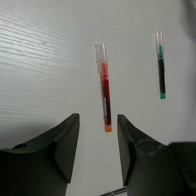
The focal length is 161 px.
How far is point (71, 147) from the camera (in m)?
0.110
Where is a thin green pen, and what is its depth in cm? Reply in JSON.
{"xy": [161, 69], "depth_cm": 34.0}
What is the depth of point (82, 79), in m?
0.234
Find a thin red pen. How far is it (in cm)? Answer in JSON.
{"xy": [105, 98], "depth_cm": 25.5}
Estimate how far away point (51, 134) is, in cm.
9.4
